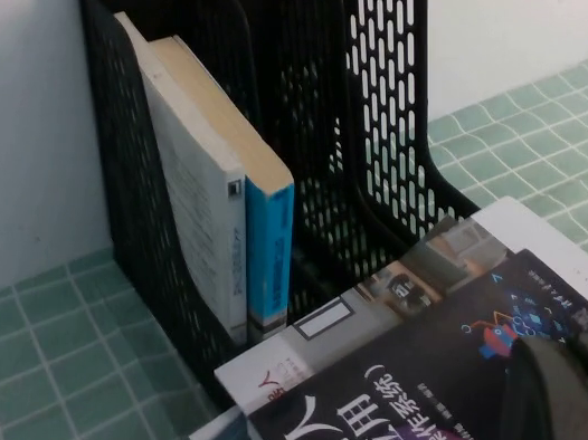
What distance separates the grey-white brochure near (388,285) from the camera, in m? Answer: 0.492
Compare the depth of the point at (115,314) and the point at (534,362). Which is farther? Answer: point at (115,314)
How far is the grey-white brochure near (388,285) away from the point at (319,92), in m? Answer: 0.175
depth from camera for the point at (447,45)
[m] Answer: 0.720
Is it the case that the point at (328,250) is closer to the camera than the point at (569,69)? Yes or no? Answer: yes
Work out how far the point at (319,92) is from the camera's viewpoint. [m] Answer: 0.561
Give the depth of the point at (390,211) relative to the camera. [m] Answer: 0.610
